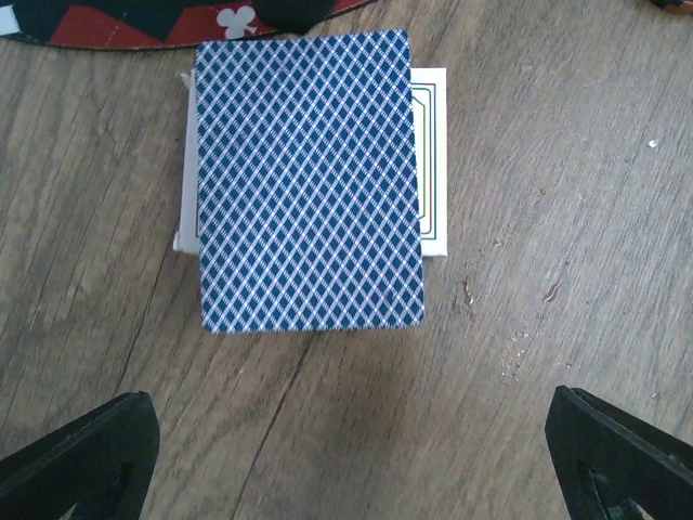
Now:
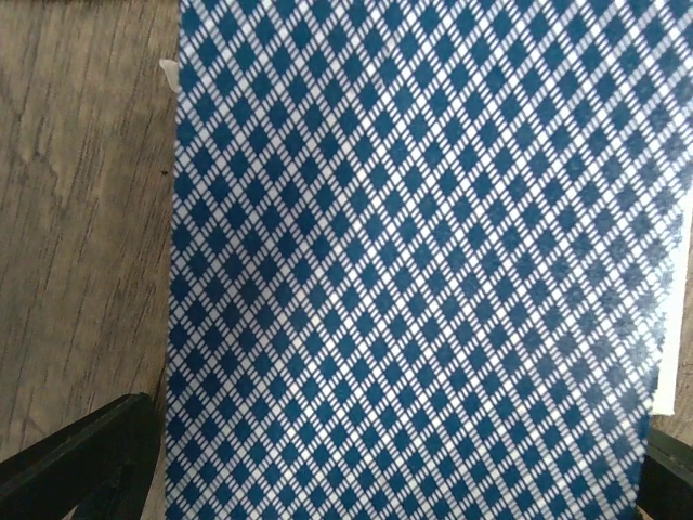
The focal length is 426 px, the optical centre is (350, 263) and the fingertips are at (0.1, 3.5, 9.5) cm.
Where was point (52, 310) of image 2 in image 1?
[103, 217]
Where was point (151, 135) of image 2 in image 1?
[171, 121]
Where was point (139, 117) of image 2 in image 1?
[165, 111]
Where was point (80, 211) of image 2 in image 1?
[127, 161]
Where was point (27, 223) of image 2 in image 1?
[95, 168]
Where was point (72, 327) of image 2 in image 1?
[113, 228]
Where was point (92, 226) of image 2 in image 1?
[133, 169]
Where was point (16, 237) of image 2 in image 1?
[88, 176]
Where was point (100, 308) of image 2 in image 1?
[131, 217]
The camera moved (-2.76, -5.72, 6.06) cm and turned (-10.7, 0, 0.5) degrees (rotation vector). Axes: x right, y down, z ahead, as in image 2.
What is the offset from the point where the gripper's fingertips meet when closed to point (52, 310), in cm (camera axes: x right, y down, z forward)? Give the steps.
Same point in image 1: (103, 217)
Lens distortion: small
Without the rotation = (103, 217) rotated by (10.7, 0, -0.5) degrees = (93, 136)
Disparity in y = 136 − 310 = -174 px
Pixels from centre = 136 − 263 = -127 px
Depth = (focal length × move down − pixels from centre × move ahead) ÷ disparity = (426 × (-5.72) − (-127) × 6.06) ÷ (-174) = (-2436.72 − (-769.62)) ÷ (-174) = -1667.1 ÷ (-174) = 9.6 cm
Right of the camera = (x − centre x) × depth ÷ focal length = (52 − 350) × 9.6 ÷ 426 = -6.7 cm
Down from the camera = (y − centre y) × depth ÷ focal length = (310 − 263) × 9.6 ÷ 426 = 1.1 cm
From the fingertips = (right, down, depth) − fingertips = (-6.7, 1.1, 9.6) − (0.1, 3.5, 9.5) = (-6.8, -2.4, 0.1) cm
If I closed now, would that point be between the fingertips? no
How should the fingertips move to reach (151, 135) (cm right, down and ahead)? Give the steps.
Same point in image 1: (171, 121)
Lens distortion: small
Without the rotation = (171, 121) rotated by (10.7, 0, -0.5) degrees = (154, 27)
Disparity in y = 27 − 135 = -108 px
Pixels from centre = 27 − 263 = -236 px
Depth = (focal length × move down − pixels from centre × move ahead) ÷ disparity = (426 × (-5.72) − (-236) × 6.06) ÷ (-108) = (-2436.72 − (-1430.16)) ÷ (-108) = -1006.56 ÷ (-108) = 9.3 cm
Right of the camera = (x − centre x) × depth ÷ focal length = (151 − 350) × 9.3 ÷ 426 = -4.3 cm
Down from the camera = (y − centre y) × depth ÷ focal length = (135 − 263) × 9.3 ÷ 426 = -2.8 cm
From the fingertips = (right, down, depth) − fingertips = (-4.3, -2.8, 9.3) − (0.1, 3.5, 9.5) = (-4.4, -6.3, -0.2) cm
If I closed now, would that point be between the fingertips? no
